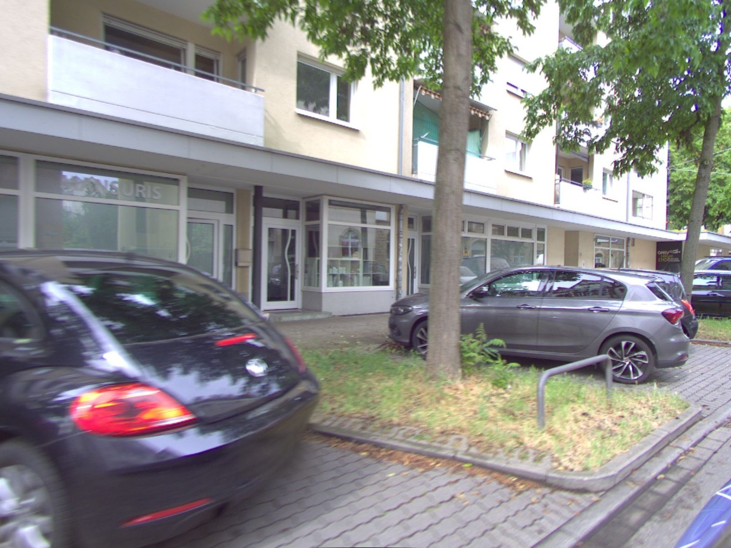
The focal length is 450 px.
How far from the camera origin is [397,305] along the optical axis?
7446 millimetres

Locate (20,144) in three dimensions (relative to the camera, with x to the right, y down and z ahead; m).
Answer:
(-5.32, -1.92, 6.98)

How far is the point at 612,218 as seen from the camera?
61.0 ft

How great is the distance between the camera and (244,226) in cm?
1072

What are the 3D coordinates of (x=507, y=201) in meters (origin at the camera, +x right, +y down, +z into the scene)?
(4.28, -2.12, 13.66)

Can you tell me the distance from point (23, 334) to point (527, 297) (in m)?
5.82

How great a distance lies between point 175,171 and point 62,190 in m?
1.92

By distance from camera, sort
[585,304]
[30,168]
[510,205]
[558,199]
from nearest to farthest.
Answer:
[585,304] → [30,168] → [510,205] → [558,199]

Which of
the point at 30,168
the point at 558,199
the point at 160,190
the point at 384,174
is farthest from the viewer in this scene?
the point at 558,199

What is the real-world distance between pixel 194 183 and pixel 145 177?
4.95 feet

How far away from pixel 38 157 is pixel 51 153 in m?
0.20

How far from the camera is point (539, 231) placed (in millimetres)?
18301

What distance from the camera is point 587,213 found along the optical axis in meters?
17.1

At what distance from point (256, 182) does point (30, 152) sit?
399cm

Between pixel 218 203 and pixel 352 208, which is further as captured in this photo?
pixel 352 208

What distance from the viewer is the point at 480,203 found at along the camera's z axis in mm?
12797

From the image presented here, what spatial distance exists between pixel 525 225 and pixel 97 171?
46.4 feet

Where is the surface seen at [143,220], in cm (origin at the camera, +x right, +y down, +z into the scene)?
(-413, -96, 843)

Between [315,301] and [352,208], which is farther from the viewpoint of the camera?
[352,208]

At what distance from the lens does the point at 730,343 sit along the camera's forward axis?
9142 mm

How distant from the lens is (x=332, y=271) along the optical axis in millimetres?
11869

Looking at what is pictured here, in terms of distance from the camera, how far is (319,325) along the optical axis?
375 inches

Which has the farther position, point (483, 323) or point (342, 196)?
point (342, 196)
